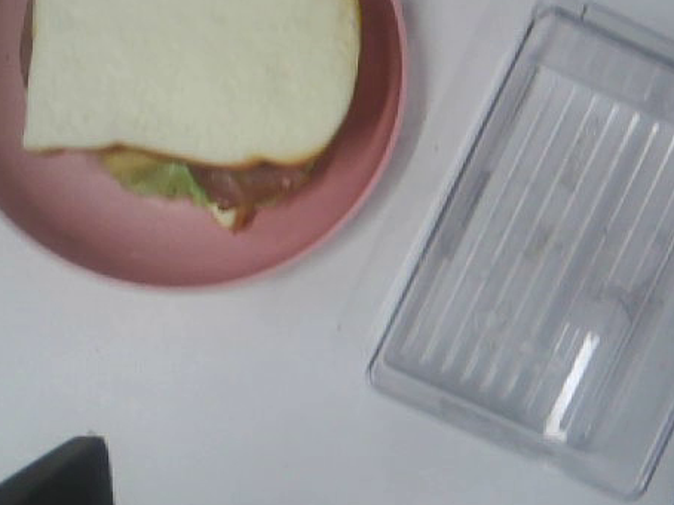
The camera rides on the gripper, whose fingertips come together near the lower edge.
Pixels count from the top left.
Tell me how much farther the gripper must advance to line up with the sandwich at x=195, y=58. Approximately 216 mm.
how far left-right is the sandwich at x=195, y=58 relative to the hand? 76 mm to the left.
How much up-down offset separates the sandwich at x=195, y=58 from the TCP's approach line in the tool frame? It's 55 mm up.
